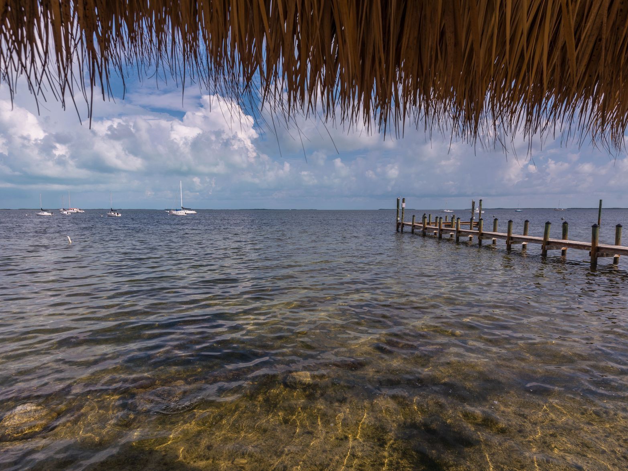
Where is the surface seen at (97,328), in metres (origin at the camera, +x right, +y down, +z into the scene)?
(-4.45, 1.91, 6.42)

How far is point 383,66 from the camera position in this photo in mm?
1784

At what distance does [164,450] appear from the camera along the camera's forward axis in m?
3.25

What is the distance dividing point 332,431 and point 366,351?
202 centimetres

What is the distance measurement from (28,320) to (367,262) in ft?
40.4

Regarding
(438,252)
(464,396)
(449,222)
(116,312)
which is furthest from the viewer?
(449,222)

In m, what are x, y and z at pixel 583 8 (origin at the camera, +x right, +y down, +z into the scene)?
(1.49, -1.25, 1.72)

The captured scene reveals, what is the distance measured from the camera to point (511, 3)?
58.9 inches

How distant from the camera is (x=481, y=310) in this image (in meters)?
7.72

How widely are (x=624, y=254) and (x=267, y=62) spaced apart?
16.9 metres

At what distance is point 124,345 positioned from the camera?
5.62 m

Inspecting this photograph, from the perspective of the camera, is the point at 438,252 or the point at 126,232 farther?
the point at 126,232

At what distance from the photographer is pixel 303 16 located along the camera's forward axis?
5.43 ft

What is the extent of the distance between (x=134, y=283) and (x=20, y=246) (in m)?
16.5

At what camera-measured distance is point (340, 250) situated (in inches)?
795

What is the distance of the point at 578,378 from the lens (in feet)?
14.9

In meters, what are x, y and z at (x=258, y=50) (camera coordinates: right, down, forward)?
(-0.33, -1.10, 1.85)

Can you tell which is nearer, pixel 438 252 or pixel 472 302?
pixel 472 302

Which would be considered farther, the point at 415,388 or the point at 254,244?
the point at 254,244

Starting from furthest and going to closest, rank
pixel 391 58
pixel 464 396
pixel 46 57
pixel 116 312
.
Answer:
pixel 116 312 → pixel 464 396 → pixel 391 58 → pixel 46 57

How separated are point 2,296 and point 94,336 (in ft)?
17.1

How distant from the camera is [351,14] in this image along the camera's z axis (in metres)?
1.59

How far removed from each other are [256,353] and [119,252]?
16457mm
